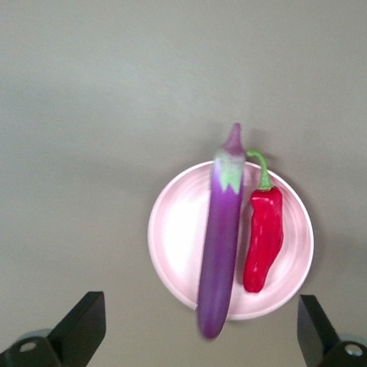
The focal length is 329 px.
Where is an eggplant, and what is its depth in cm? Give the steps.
Position in the image: (224, 246)
Opposite edges: (209, 339), (234, 125)
Apparent size = √((234 - 209)² + (339 - 125)²) = 215 px
True size ≈ 24.9 cm
Depth = focal length × true size / apparent size = 329 × 24.9 / 215 = 38.1 cm
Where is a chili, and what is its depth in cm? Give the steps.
Position in the image: (264, 238)
Opposite edges: (262, 288), (266, 162)
Apparent size = √((266 - 262)² + (288 - 162)²) = 126 px
True size ≈ 14.9 cm
Depth = focal length × true size / apparent size = 329 × 14.9 / 126 = 38.9 cm
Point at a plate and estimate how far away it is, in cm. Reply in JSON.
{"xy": [178, 238], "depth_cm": 42.0}
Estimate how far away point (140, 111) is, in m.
0.411
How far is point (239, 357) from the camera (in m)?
0.445
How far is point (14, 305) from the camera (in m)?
0.499
